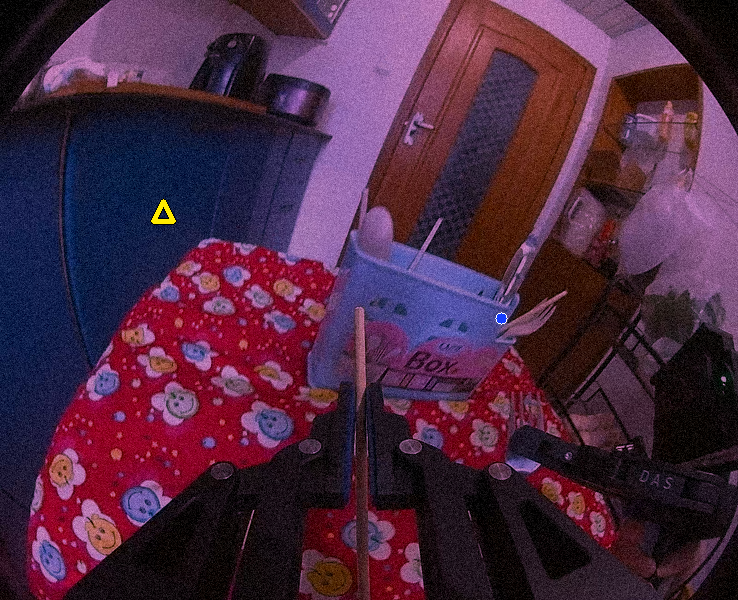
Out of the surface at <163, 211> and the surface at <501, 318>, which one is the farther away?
The surface at <163, 211>
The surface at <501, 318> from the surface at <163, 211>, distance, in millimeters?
640 millimeters
